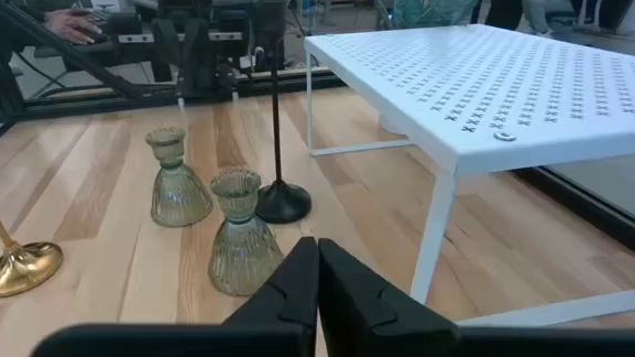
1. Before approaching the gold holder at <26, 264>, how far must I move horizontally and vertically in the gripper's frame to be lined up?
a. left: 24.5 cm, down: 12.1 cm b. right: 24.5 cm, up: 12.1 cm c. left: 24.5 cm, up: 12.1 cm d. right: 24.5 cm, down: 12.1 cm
a.
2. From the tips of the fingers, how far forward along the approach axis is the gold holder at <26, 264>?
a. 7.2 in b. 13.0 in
a.
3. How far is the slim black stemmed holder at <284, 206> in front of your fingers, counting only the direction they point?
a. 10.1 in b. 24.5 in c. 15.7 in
a.
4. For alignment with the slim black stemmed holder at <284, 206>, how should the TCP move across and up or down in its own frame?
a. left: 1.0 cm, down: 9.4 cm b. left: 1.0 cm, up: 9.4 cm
a.
